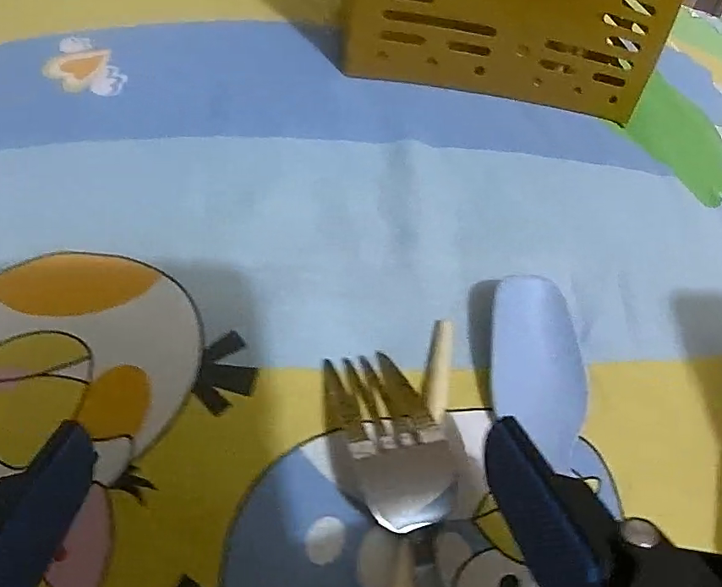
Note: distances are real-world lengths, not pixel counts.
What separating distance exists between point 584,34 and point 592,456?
17.6 centimetres

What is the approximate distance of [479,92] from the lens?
228mm

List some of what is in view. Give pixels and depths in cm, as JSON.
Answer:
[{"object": "steel fork", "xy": [392, 441], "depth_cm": 13.1}, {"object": "pale blue spoon", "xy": [540, 364], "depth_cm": 14.3}]

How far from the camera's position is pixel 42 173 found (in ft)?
0.536

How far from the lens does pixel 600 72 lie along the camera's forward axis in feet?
0.707

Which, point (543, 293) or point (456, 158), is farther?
point (456, 158)

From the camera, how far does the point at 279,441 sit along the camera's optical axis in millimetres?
128

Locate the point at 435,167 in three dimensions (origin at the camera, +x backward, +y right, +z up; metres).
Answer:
(-0.192, 0.029, 0.047)

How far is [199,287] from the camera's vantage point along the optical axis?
0.148 m

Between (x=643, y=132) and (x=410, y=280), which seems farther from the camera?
(x=643, y=132)

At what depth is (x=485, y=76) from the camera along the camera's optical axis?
0.725 ft

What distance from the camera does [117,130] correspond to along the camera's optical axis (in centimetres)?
18.1

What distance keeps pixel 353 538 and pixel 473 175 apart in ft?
0.445

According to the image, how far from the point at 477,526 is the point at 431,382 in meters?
0.042

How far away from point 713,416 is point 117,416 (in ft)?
0.627

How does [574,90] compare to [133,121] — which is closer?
[133,121]

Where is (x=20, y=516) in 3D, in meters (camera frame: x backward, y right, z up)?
(-0.067, -0.054, -0.037)

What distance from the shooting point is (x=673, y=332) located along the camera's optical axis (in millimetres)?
168
